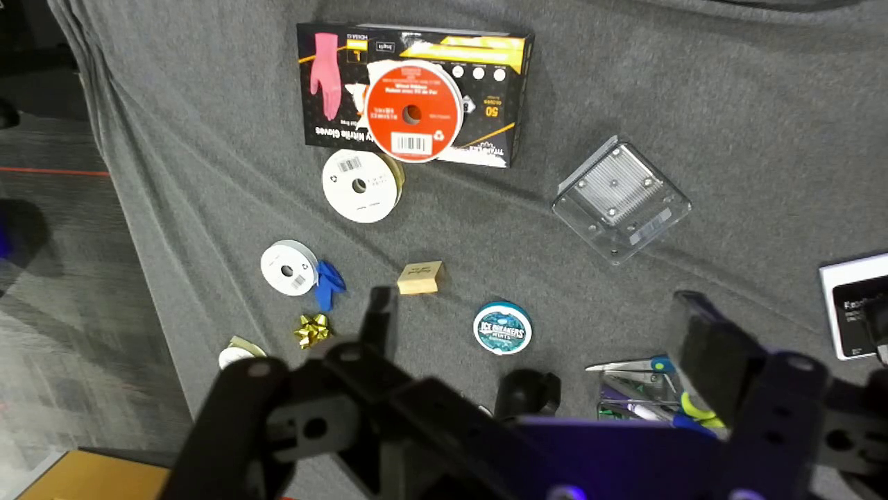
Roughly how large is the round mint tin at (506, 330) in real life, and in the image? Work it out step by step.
Actual span ≈ 7.8 cm
Endpoints: (477, 314), (528, 342)
Apparent span = √((528 - 477)² + (342 - 314)²) = 58 px
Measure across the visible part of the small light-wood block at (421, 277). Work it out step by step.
Actual span ≈ 5.6 cm
Endpoints: (398, 279), (439, 276)
Apparent span = √((439 - 398)² + (279 - 276)²) = 41 px
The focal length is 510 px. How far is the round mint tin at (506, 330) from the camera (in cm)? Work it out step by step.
Depth = focal length × actual span / apparent span = 510 × 7.8 / 58 = 68.6 cm
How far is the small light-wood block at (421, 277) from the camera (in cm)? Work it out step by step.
Depth = focal length × actual span / apparent span = 510 × 5.6 / 41 = 69.7 cm
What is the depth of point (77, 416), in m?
2.33
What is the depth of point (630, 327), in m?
0.67
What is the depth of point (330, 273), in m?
0.73
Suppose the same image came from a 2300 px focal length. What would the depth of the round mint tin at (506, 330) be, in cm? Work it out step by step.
Depth = focal length × actual span / apparent span = 2300 × 7.8 / 58 = 309.3 cm
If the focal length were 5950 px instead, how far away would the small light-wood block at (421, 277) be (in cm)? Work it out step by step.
Depth = focal length × actual span / apparent span = 5950 × 5.6 / 41 = 812.7 cm
